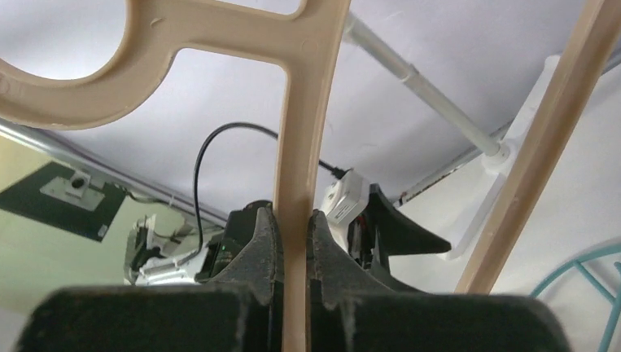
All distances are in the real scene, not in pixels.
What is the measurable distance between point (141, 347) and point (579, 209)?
55.7 centimetres

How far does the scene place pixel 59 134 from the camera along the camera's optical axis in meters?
0.749

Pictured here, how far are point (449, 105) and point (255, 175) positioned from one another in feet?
1.518

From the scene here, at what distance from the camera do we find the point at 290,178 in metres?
0.123

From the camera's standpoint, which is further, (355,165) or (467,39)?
(355,165)

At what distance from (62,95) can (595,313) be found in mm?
518

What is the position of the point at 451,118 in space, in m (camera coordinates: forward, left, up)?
(0.496, -0.197, 0.080)

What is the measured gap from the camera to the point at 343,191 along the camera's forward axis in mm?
328

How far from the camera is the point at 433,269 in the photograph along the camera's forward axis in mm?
594

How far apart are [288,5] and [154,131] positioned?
0.390 metres

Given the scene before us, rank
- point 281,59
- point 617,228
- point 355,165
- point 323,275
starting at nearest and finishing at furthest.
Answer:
point 323,275
point 281,59
point 617,228
point 355,165

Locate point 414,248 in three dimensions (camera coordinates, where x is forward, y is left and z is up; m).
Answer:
(0.434, -0.127, -0.089)

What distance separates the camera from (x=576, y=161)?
48.7cm

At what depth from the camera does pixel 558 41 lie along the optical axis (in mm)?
557

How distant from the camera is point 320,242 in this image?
0.105 meters

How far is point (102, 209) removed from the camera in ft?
2.639

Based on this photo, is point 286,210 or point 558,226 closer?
point 286,210

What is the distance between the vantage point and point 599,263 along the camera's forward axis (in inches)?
16.19

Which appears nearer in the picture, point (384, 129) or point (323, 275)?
point (323, 275)

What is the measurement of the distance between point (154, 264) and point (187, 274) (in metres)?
0.111

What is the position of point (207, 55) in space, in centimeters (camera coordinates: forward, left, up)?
(60.0, 17.9, 20.7)

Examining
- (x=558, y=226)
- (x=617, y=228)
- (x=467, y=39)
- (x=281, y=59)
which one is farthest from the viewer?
(x=467, y=39)

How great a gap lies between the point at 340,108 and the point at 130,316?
654mm
